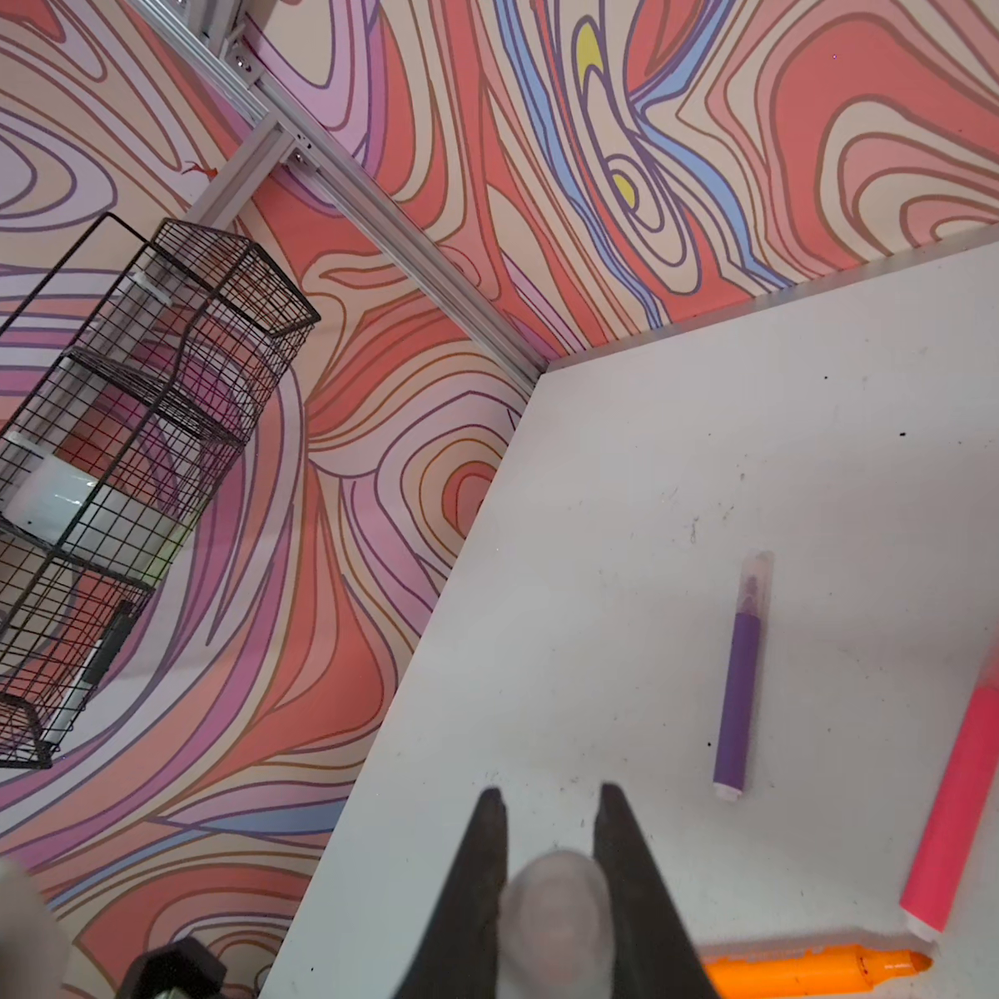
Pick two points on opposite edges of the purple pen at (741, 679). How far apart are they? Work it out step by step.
True span: about 14.1 cm
Edge pixels: (726, 798), (758, 553)
Apparent span = sqrt((758 - 726)^2 + (798 - 553)^2) = 247 px
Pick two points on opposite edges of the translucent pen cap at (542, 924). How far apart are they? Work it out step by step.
True span: about 1.4 cm
Edge pixels: (498, 924), (613, 924)
Apparent span = 613 - 498 = 115 px
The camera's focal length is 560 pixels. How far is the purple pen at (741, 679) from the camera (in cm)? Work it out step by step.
Distance = focal length * true span / apparent span = 560 * 14.1 / 247 = 32.0 cm
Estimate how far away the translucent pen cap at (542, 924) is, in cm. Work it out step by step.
Distance = focal length * true span / apparent span = 560 * 1.4 / 115 = 6.8 cm
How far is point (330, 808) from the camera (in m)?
0.609
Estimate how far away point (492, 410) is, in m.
0.745
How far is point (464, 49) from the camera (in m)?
0.463
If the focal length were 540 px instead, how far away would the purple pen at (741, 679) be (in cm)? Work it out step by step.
Distance = focal length * true span / apparent span = 540 * 14.1 / 247 = 30.8 cm
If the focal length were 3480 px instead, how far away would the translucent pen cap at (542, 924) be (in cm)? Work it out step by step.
Distance = focal length * true span / apparent span = 3480 * 1.4 / 115 = 42.4 cm
